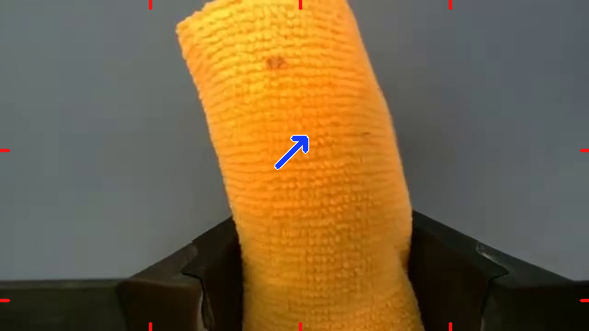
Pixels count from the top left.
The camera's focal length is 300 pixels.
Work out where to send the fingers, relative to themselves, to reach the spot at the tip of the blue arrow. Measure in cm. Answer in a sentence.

For the tool tip to get to the spot at the tip of the blue arrow, move it 0.8 cm to the left, 3.8 cm up and 2.9 cm back.

